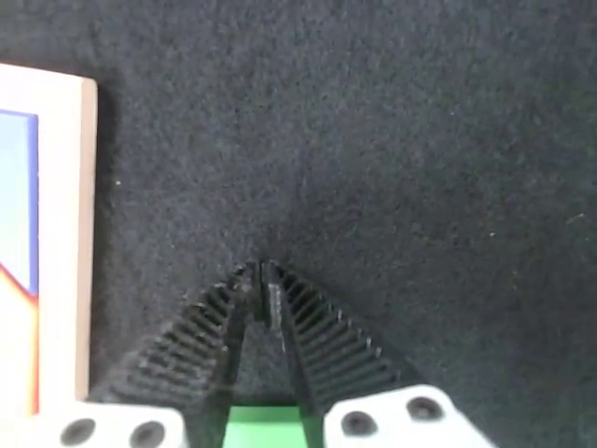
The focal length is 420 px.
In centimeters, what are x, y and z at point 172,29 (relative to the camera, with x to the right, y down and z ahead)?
(-3.0, -4.7, 10.7)

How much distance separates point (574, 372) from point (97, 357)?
143 millimetres

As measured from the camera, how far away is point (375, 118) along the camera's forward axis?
0.11 meters

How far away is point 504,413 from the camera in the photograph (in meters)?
0.13

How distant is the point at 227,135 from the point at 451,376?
96 millimetres

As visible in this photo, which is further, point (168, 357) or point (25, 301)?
point (25, 301)

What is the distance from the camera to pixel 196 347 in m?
0.09

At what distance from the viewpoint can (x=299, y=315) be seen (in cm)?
10.4

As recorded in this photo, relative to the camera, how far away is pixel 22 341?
0.392ft

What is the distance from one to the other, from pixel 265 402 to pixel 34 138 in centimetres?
9.8

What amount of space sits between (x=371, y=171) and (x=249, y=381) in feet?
0.24

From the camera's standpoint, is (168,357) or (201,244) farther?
(201,244)

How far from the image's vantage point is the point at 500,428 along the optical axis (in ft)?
0.43

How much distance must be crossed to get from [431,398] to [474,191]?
0.194ft

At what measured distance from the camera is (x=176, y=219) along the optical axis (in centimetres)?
11.8

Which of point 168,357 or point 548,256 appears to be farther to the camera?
point 548,256

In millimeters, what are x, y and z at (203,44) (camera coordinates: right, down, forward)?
(-23, -44, 108)

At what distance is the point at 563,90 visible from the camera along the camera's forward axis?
4.30 inches

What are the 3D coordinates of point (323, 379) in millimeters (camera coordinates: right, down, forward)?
(6, 33, 86)

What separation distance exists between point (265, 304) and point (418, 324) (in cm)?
4.5

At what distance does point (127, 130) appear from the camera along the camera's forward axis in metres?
0.11
